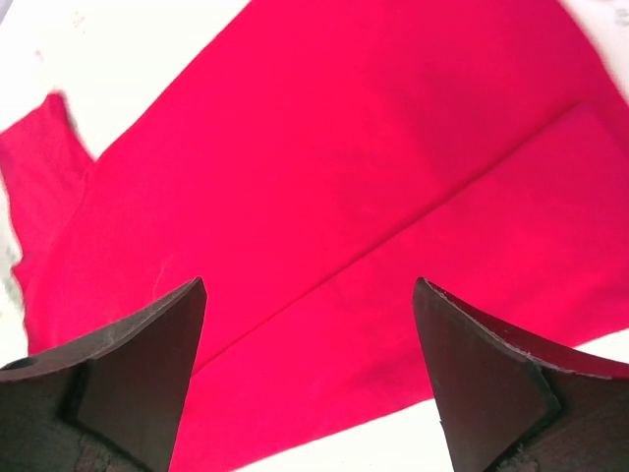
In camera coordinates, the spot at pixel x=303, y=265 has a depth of 0.32 m.
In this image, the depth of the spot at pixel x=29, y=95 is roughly 0.47 m.
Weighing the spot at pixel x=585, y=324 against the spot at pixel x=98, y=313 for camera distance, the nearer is the spot at pixel x=585, y=324.
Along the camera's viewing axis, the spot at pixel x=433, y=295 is 0.13 m out.
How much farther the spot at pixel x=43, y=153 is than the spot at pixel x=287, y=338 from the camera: 0.13 m.
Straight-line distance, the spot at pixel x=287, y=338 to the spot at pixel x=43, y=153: 0.38 m.
